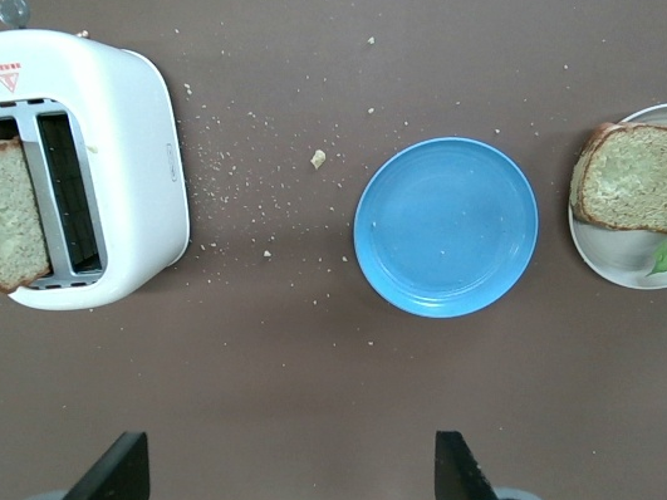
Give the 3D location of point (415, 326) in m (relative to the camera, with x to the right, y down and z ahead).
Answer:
(0.097, 0.090, 0.578)

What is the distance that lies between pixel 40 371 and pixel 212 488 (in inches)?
10.53

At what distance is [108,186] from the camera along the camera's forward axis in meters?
0.38

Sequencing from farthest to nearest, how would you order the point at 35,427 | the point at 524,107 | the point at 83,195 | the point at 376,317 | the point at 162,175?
the point at 35,427, the point at 376,317, the point at 524,107, the point at 162,175, the point at 83,195

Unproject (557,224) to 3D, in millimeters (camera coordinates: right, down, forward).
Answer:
(250, -29, 547)

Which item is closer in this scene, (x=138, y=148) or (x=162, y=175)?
(x=138, y=148)

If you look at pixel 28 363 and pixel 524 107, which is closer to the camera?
pixel 524 107

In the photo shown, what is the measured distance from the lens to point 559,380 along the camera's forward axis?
59.5cm

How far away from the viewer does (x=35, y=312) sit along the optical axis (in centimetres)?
57.5

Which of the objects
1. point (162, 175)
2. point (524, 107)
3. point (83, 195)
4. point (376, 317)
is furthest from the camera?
point (376, 317)

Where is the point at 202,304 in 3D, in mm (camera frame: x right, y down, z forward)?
(-155, 65, 572)

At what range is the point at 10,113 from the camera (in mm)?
366

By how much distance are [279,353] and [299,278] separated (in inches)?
3.92

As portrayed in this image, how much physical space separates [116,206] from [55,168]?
5.8 cm

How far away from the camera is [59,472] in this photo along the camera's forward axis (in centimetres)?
63.2

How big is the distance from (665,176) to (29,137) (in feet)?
1.95

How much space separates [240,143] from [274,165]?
0.04m

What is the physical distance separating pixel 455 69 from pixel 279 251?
271 mm

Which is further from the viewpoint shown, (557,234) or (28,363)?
(28,363)

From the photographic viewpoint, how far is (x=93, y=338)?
0.58 metres

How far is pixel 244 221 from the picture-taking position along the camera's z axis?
1.795 feet

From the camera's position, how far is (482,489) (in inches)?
4.52

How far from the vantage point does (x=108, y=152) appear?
1.228 feet
